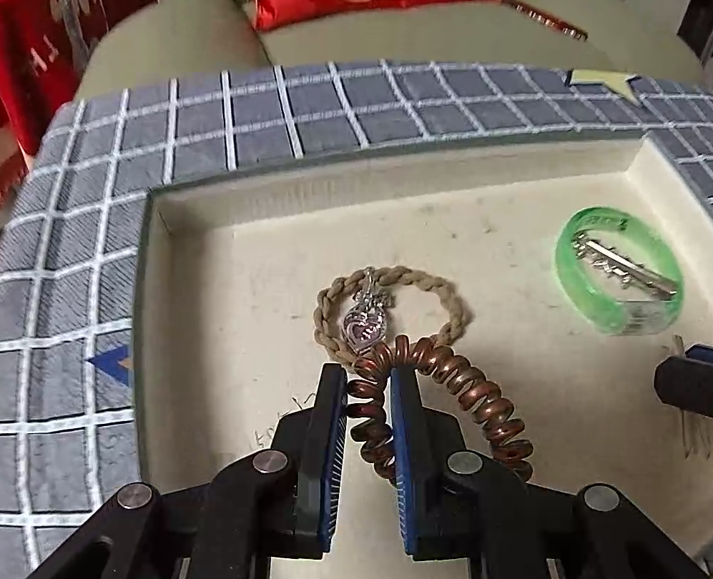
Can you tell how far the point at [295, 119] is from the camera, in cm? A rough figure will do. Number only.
27
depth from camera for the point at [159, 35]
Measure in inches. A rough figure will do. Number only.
18
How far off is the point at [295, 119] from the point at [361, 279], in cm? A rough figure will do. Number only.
14
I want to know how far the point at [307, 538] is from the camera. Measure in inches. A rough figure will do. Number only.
3
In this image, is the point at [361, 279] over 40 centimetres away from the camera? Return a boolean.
false
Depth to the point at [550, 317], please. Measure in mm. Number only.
185
